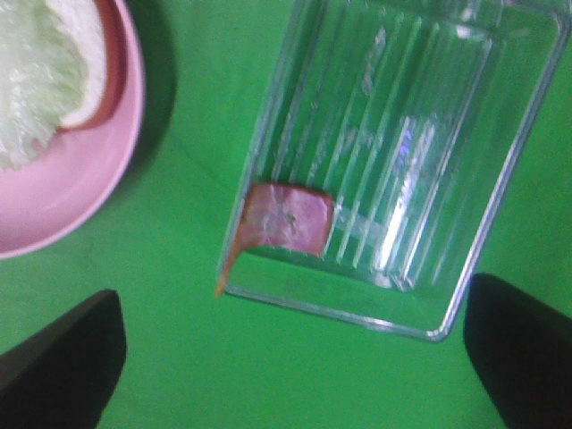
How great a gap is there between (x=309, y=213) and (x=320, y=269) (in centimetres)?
4.3

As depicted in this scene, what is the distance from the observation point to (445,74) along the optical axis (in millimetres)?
269

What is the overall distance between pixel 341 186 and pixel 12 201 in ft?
0.663

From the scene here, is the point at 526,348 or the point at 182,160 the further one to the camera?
the point at 182,160

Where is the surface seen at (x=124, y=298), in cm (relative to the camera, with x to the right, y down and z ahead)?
(-10.8, 6.6, 30.0)

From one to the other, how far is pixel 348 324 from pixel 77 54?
234mm

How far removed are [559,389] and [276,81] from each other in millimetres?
219

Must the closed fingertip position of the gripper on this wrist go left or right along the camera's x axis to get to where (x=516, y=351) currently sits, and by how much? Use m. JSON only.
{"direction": "right", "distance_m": 0.049}

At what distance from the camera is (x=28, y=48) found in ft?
0.770

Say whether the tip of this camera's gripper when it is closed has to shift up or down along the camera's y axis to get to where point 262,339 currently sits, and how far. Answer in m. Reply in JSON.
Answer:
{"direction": "down", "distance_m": 0.066}

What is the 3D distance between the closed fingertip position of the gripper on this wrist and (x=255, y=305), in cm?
18.9

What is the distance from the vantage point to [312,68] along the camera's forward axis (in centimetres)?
26.7

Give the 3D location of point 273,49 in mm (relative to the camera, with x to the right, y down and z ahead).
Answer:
(-7, -88, 264)

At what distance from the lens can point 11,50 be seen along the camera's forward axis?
23.5cm

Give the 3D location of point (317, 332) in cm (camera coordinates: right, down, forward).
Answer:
(2.2, 9.2, 30.9)

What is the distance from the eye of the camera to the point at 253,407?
323 mm

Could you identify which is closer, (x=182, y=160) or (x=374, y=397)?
(x=182, y=160)

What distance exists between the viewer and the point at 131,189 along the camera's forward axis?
28.2cm

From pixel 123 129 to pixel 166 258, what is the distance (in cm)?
8.9

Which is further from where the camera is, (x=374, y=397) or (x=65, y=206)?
(x=374, y=397)

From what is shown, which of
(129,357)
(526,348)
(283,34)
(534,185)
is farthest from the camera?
(129,357)

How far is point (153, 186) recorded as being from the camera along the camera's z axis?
0.924 ft

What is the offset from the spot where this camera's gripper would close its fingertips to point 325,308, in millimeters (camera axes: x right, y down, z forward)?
(23, 33, 140)

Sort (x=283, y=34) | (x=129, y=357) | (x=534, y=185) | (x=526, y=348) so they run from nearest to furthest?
(x=526, y=348) < (x=283, y=34) < (x=534, y=185) < (x=129, y=357)

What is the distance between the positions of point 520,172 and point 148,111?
0.234m

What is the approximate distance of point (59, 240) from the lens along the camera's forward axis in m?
0.290

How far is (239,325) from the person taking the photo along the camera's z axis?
0.307 m
